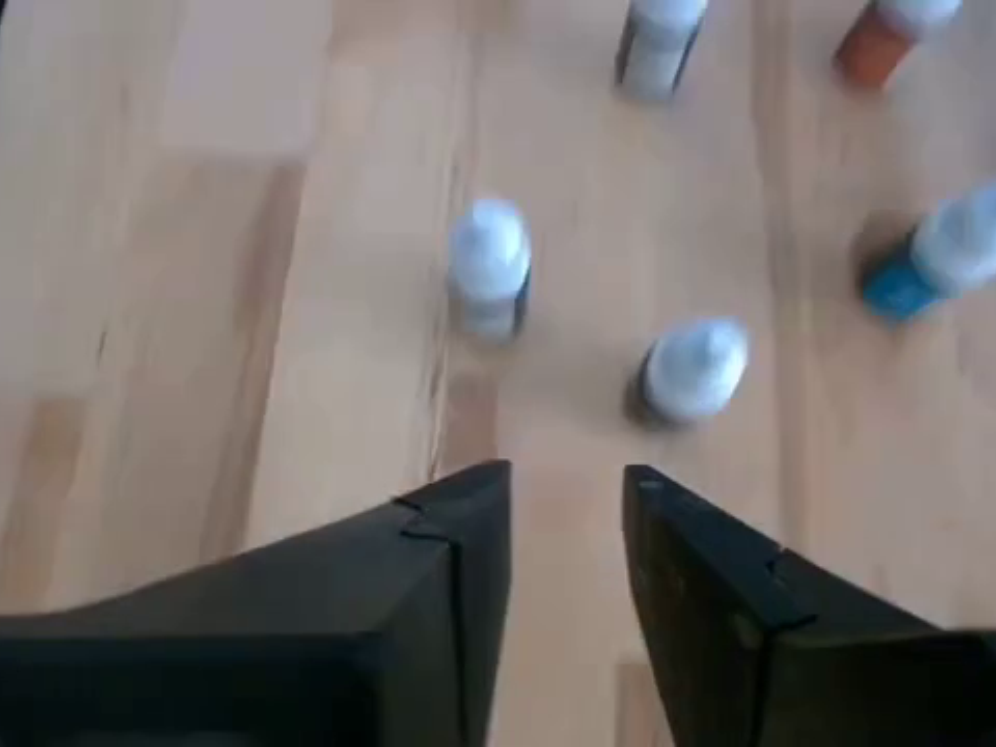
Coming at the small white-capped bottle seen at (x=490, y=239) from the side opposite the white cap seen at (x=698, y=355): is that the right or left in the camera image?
Left.
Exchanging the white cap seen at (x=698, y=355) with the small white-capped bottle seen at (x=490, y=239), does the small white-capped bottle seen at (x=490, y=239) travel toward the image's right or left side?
Right.
